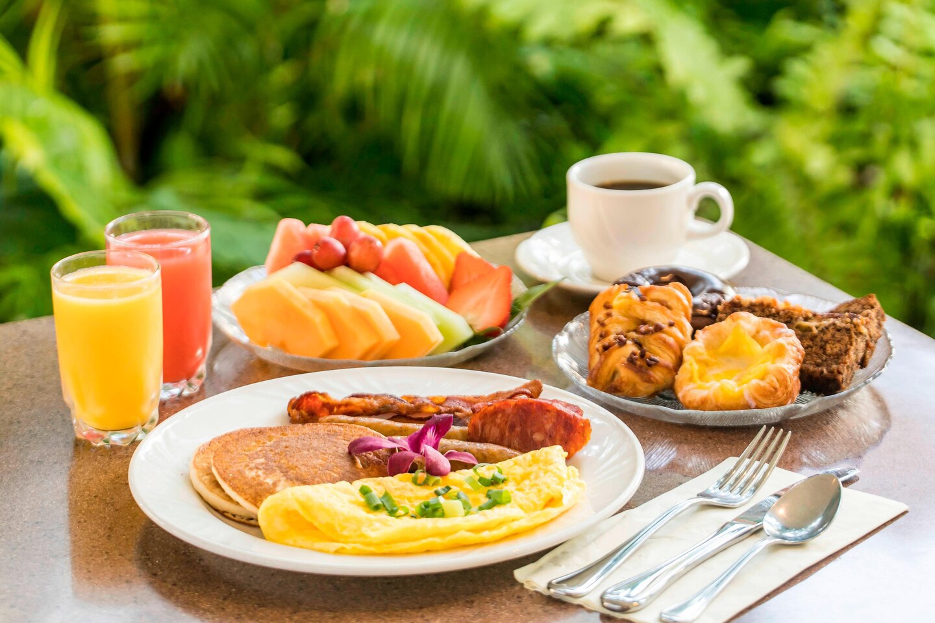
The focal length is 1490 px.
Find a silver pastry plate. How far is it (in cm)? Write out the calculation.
Position in the image: (669, 403)
Endpoints: (569, 378), (888, 363)
Apparent span = √((888 - 569)² + (378 - 363)²) = 319 px
Physical span ≈ 18.9 cm
Distance = focal length × physical span / apparent span = 1490 × 18.9 / 319 = 88.3 cm
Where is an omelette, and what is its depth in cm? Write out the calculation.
Position in the image: (410, 533)
Endpoints: (261, 527), (584, 488)
Apparent span = √((584 - 261)² + (527 - 488)²) = 325 px
Physical span ≈ 15.6 cm
Distance = focal length × physical span / apparent span = 1490 × 15.6 / 325 = 71.5 cm
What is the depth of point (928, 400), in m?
0.896
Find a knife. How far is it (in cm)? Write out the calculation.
Position in the image: (697, 553)
Endpoints: (606, 607), (854, 467)
Apparent span = √((854 - 606)² + (607 - 467)²) = 285 px
Physical span ≈ 13.5 cm
Distance = focal length × physical span / apparent span = 1490 × 13.5 / 285 = 70.6 cm
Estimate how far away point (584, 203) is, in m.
1.078
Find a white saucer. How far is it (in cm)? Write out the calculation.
Position in the image: (578, 274)
Endpoints: (516, 259), (748, 256)
Apparent span = √((748 - 516)² + (259 - 256)²) = 232 px
Physical span ≈ 17.7 cm
Distance = focal length × physical span / apparent span = 1490 × 17.7 / 232 = 113.7 cm
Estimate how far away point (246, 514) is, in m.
0.735
